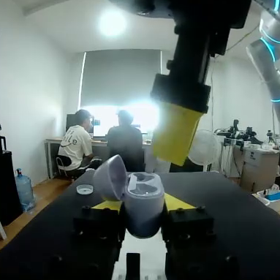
### How much further away from here is point [50, 131] than point [27, 142]? Roughly is fine.
2 feet

### How much further away from here is point [25, 96] than the lavender earbud case at pixel [143, 202]? Roughly is fine.
5 feet

### How much further away from here is point [42, 158] than point [19, 97]? Roughly is fine.
2 feet

### How much further away from here is point [59, 49] than point [69, 164]? Roughly is fine.
2 feet

